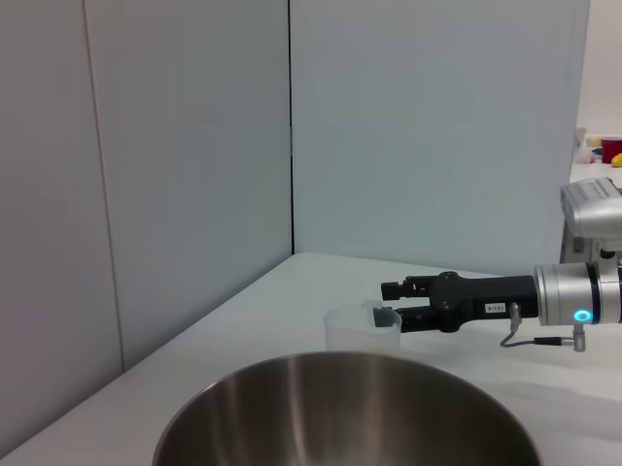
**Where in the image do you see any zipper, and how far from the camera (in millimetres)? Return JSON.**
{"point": null, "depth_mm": null}

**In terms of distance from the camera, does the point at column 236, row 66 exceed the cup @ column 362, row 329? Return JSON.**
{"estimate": true}

